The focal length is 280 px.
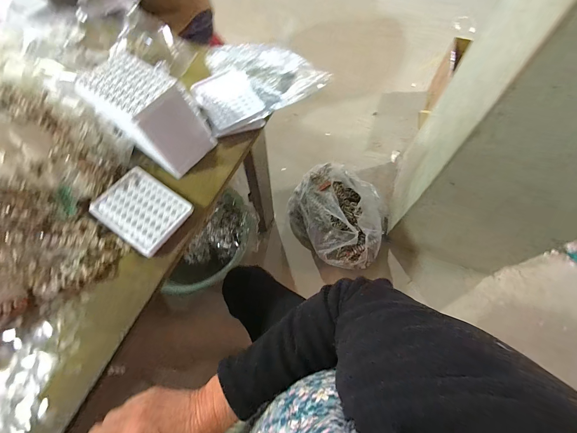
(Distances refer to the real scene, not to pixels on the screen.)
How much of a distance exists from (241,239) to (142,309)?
0.622 meters

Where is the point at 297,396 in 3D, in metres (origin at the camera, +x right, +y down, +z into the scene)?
(0.009, 0.177, 0.276)

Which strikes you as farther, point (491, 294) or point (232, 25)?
point (232, 25)

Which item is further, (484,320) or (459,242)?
(484,320)

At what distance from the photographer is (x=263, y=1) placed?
7.367 feet

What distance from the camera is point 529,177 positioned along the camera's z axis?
0.698 metres

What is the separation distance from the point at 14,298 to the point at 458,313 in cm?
130.8

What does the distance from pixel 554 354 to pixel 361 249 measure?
0.783 m

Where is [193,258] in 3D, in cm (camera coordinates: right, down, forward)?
(-36.3, 15.9, 106.8)

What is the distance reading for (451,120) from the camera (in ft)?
2.644

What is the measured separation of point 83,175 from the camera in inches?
17.73

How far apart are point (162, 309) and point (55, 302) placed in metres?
0.724

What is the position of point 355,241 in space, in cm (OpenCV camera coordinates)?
(24.9, 9.2, 105.0)

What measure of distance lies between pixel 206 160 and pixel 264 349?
0.331 metres

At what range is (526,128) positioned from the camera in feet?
1.906

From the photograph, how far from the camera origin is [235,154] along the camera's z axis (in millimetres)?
501

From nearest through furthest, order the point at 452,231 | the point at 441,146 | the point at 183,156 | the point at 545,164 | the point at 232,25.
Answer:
the point at 183,156
the point at 545,164
the point at 441,146
the point at 452,231
the point at 232,25

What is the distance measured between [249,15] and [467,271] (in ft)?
8.106

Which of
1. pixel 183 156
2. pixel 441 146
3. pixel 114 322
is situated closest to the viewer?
pixel 114 322

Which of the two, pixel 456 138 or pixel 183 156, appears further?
pixel 456 138

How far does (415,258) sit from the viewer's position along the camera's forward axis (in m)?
1.111

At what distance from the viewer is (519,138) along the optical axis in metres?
0.610

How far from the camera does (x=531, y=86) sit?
504mm
